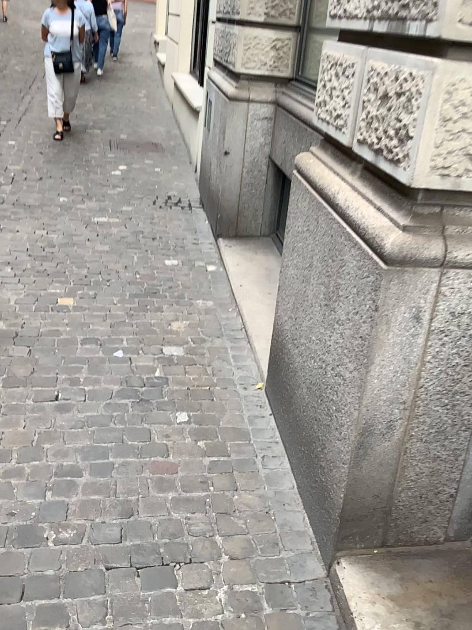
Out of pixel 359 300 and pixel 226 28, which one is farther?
pixel 226 28

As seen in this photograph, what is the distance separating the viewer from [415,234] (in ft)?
5.28

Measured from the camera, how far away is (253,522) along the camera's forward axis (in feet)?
7.05

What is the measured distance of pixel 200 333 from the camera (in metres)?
3.39

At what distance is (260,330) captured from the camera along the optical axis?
350 centimetres

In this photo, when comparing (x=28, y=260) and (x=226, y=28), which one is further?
(x=226, y=28)

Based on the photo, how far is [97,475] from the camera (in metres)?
2.30

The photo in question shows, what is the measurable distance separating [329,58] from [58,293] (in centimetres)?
201

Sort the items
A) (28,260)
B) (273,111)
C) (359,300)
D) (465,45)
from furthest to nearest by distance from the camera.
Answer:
(273,111), (28,260), (359,300), (465,45)

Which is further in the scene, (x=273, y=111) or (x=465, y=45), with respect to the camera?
(x=273, y=111)

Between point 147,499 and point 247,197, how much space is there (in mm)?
2924

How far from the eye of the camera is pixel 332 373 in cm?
193

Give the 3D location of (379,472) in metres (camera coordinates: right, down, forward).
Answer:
(0.37, 0.41, 1.84)

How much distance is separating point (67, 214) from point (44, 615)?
11.4ft

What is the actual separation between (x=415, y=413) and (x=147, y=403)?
125 cm

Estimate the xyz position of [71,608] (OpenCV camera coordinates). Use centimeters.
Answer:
(-41, 73, 177)

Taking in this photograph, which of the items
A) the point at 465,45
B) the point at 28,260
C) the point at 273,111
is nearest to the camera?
the point at 465,45

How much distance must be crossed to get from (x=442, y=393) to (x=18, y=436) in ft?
4.81

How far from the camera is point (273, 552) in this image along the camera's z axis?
6.63 ft

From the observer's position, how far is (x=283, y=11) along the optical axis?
453cm

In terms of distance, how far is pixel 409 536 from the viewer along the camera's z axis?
1957mm

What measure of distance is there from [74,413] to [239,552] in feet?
3.03

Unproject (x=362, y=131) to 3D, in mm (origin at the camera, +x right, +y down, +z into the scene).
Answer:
(360, -521, 1996)
